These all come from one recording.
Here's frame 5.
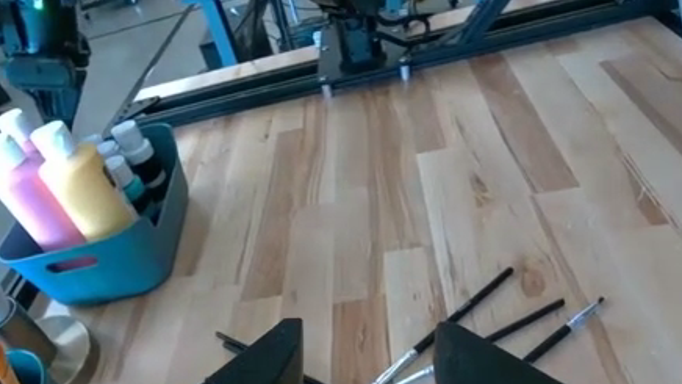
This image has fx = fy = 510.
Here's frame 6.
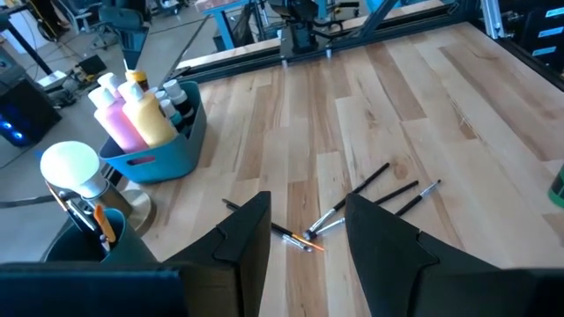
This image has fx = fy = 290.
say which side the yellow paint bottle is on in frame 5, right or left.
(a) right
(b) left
b
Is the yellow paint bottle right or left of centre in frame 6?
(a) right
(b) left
b
